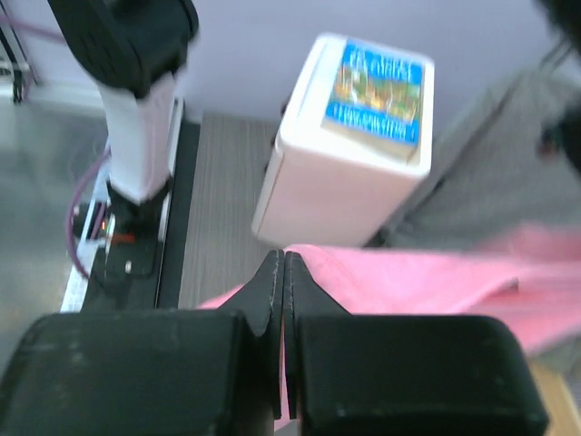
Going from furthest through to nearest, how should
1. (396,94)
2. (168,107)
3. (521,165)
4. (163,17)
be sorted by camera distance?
(396,94)
(521,165)
(168,107)
(163,17)

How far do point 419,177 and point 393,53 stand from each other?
10.39 inches

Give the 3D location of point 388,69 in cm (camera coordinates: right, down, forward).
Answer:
(15.3, -23.3, 55.6)

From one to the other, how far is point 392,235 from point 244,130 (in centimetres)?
38.6

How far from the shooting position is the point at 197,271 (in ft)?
1.95

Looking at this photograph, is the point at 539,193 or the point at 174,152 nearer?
the point at 539,193

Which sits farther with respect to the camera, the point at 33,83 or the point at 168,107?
the point at 33,83

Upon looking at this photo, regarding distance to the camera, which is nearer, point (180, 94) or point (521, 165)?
point (521, 165)

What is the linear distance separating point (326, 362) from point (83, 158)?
0.74m

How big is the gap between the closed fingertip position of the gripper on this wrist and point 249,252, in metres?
0.49

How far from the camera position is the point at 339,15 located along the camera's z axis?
0.63 m

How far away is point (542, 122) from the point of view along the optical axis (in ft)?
1.26

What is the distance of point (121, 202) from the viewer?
490 mm

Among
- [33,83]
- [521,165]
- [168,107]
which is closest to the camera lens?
[168,107]

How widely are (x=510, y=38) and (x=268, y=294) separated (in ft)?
2.68

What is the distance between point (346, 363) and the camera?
3.2cm

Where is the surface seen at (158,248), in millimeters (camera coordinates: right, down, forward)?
(-224, 52, 594)

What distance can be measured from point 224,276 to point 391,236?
317mm

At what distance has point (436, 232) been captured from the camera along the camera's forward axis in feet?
2.00

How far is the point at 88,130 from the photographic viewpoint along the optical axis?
682mm

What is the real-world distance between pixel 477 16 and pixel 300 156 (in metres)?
0.48

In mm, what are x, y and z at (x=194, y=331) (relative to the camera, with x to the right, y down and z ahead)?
(-9, 11, 34)

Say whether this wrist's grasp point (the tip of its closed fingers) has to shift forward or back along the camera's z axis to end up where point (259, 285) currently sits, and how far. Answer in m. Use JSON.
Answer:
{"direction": "back", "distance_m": 0.046}

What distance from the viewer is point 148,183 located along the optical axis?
451 mm

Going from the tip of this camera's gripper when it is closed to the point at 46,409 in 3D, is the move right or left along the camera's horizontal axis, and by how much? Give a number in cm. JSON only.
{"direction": "left", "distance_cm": 1.8}

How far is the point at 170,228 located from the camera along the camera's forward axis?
62.8 centimetres

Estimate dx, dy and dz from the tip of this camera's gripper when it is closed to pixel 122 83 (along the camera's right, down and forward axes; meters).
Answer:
(-0.137, -0.128, 0.141)
